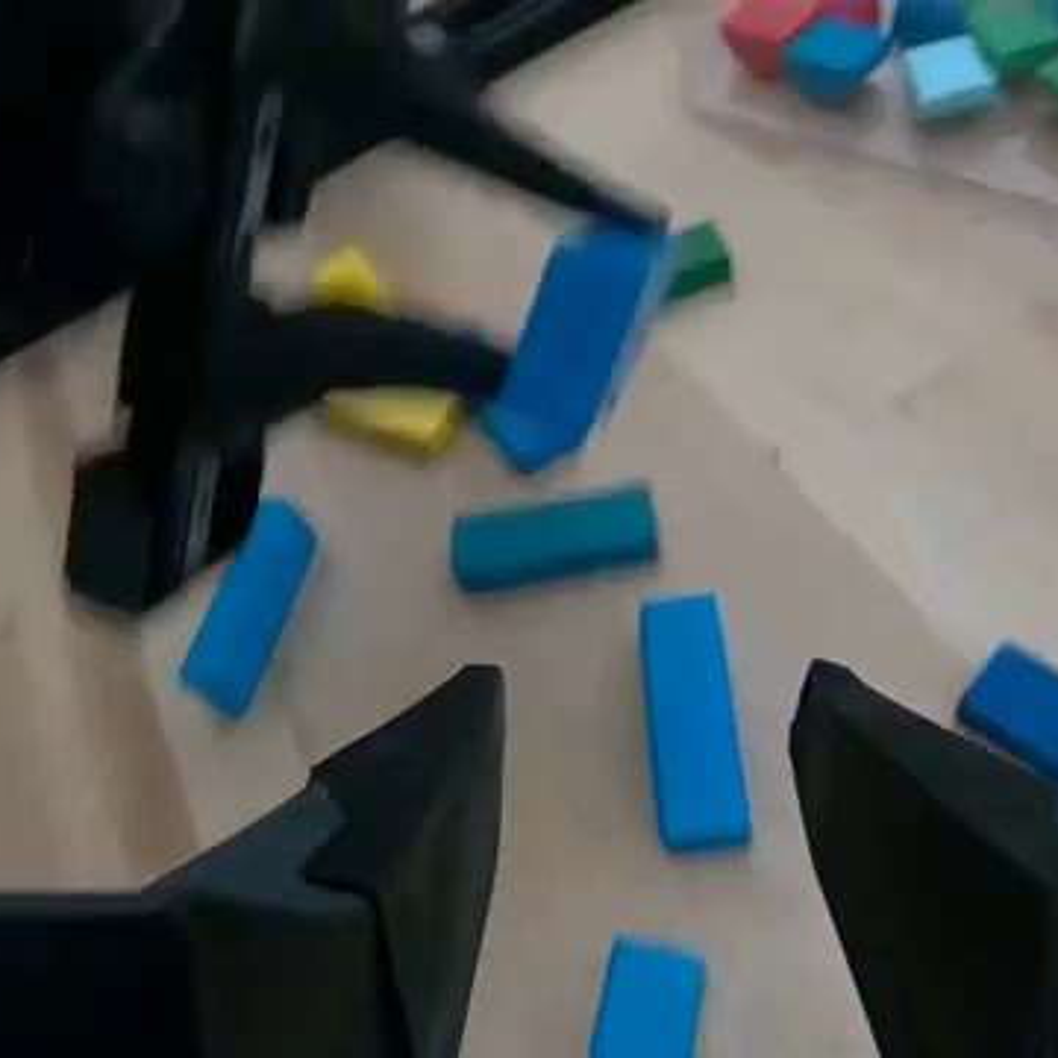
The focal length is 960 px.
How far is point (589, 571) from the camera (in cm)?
33.0
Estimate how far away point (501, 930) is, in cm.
27.5
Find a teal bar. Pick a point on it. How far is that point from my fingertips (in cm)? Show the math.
Where the fingertips would meet: at (658, 697), depth ≈ 10.9 cm
Teal bar: at (553, 536), depth ≈ 32.8 cm
Ahead = object depth - fingertip depth = 32.8 - 10.9 = 21.9 cm
Right of the fingertips ≈ -1.5 cm
Down from the fingertips ≈ -1.8 cm
Total distance = √(ahead² + right² + down²) = √(21.9² + (-1.5)² + (-1.8)²) = 22.0 cm
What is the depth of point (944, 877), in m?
0.072
